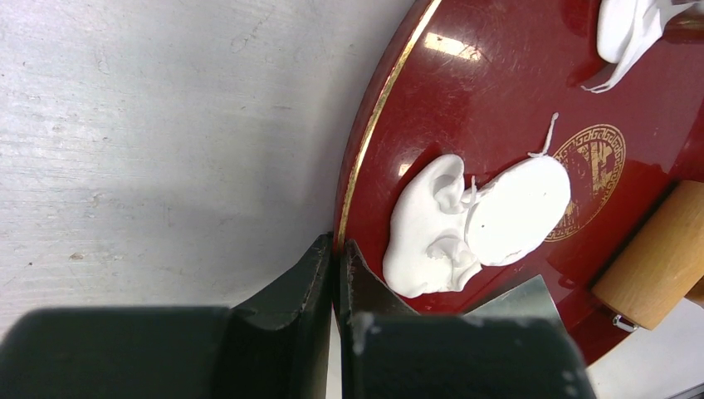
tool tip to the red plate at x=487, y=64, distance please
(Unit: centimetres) Around 9.2 cm
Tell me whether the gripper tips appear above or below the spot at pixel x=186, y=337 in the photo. Above
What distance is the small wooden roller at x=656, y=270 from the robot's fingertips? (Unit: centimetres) Around 22.3 cm
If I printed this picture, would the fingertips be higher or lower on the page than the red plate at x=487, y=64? Lower
